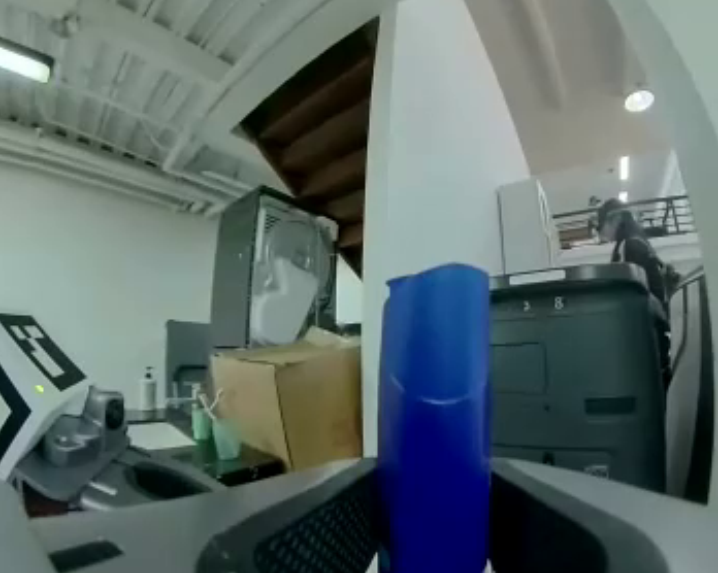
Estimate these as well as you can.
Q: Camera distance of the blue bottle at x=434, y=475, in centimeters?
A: I'd estimate 7.4 centimeters.
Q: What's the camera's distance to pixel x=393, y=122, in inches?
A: About 40.0 inches.
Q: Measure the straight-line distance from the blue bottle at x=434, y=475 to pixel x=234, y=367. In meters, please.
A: Close to 0.972 meters.
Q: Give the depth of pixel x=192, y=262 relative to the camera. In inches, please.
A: Close to 128.2 inches.
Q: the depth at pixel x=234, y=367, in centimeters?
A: 93.7 centimeters from the camera.
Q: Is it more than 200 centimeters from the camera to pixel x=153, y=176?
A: Yes.
